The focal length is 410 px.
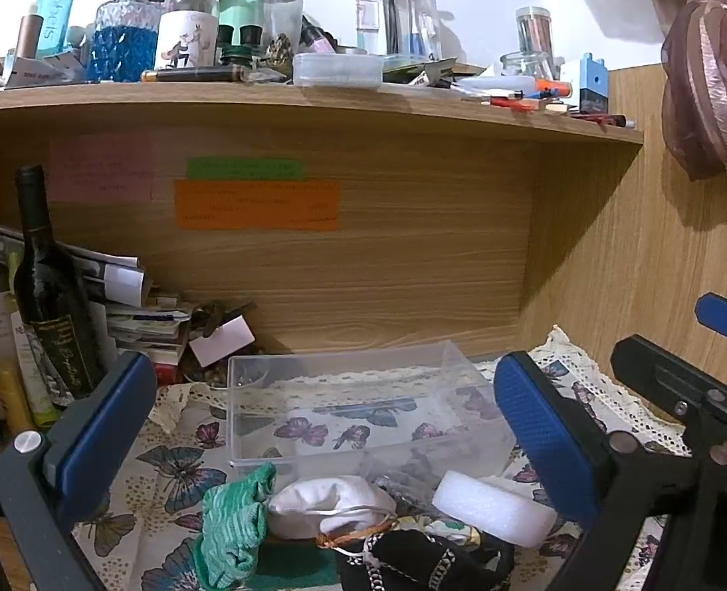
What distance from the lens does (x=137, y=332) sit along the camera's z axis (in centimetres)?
40.6

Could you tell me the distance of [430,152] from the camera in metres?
0.620

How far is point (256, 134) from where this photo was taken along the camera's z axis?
0.512 m

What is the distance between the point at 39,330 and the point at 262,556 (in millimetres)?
289

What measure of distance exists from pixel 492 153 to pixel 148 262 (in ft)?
1.891

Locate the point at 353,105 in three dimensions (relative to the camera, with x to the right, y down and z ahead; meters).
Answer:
(-0.007, -0.171, 0.346)

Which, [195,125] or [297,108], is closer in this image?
[297,108]

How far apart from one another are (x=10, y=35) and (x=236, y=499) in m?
0.673

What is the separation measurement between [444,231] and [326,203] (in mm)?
208

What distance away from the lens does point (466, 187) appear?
662 millimetres

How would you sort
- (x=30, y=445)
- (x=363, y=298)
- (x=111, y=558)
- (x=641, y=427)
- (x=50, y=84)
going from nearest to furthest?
(x=30, y=445) < (x=111, y=558) < (x=50, y=84) < (x=641, y=427) < (x=363, y=298)

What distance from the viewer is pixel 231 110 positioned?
344 millimetres

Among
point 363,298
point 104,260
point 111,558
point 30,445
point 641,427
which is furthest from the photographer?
point 363,298

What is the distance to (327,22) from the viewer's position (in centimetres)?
52.6

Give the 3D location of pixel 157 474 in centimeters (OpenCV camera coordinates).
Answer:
(-18.0, 17.0, 31.8)

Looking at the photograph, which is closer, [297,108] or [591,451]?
[591,451]

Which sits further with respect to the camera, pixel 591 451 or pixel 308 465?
pixel 308 465

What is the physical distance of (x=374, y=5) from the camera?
46.5cm

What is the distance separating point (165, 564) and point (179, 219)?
42.3 cm

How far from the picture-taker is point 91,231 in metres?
0.459

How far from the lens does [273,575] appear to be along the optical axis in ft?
0.797

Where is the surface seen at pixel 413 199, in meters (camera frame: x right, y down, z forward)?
(0.080, -0.147, 0.630)

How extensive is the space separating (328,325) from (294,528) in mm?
399
